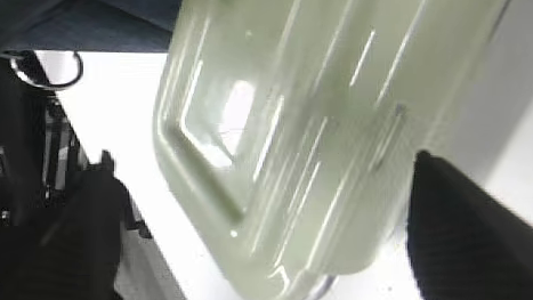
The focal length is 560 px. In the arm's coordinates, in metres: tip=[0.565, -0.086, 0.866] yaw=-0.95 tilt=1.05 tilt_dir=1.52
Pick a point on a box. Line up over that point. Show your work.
Box: pixel (336, 74)
Where the gripper would land: (368, 188)
Gap right in the picture ≈ -0.003 m
Gap up in the picture ≈ 0.028 m
Picture right, in the arm's axes = (cos(yaw), sin(yaw)) = (cos(-0.95), sin(-0.95)) = (0.582, -0.813)
Picture up, in the arm's axes = (-sin(yaw), cos(yaw)) = (0.813, 0.582)
Move = gap right · picture right + gap up · picture up = -0.003 · (0.582, -0.813) + 0.028 · (0.813, 0.582) = (0.021, 0.019) m
New position = tip + move = (0.565, -0.086) + (0.021, 0.019) = (0.586, -0.067) m
Distance to move = √(0.021² + 0.019²) = 0.028 m
Lined up to begin with (within 0.02 m)? 0.028 ≥ 0.02, so no
